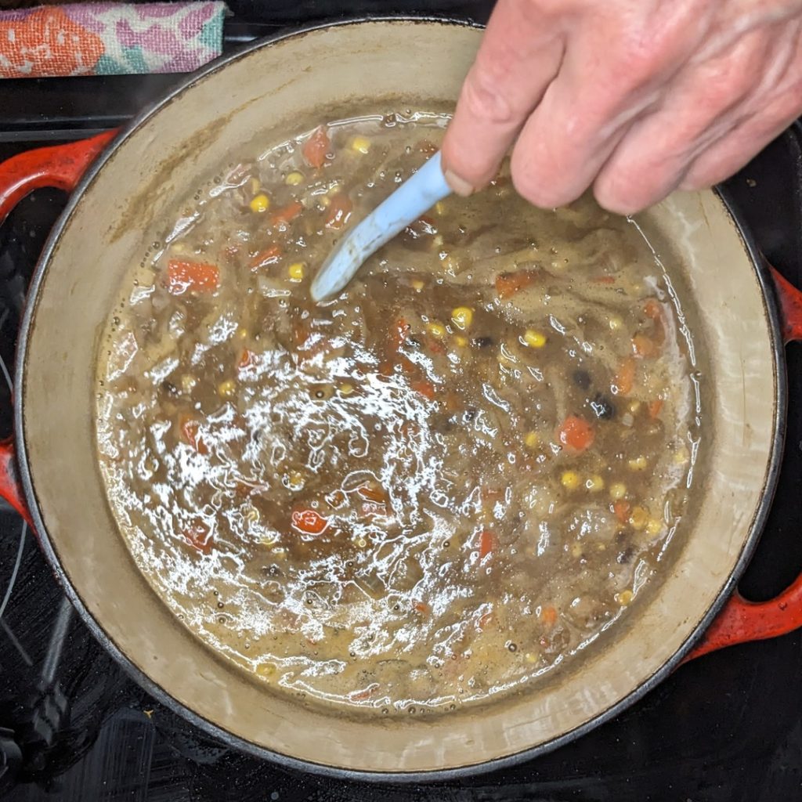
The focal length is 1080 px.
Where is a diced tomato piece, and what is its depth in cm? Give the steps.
Pixel: (192, 276)
Endpoints: (167, 275), (219, 278)
Size in the image = √((219 − 167)² + (278 − 275)²) = 52 px
Physical size ≈ 2.1 cm
Depth = focal length × physical size ÷ size in the image = 1080 × 2.1 ÷ 52 = 43.6 cm
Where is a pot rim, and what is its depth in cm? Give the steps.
Pixel: (323, 767)
Endpoints: (25, 312), (715, 615)
Size in the image = √((715 − 25)² + (615 − 312)²) = 754 px
Physical size ≈ 27.1 cm
Depth = focal length × physical size ÷ size in the image = 1080 × 27.1 ÷ 754 = 38.8 cm
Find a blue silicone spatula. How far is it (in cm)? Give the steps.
Pixel: (380, 228)
Endpoints: (312, 294), (441, 168)
Size in the image = √((441 − 312)² + (294 − 168)²) = 180 px
Physical size ≈ 6.4 cm
Depth = focal length × physical size ÷ size in the image = 1080 × 6.4 ÷ 180 = 38.4 cm
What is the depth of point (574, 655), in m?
0.436
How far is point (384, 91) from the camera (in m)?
0.431
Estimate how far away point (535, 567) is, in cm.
42.6
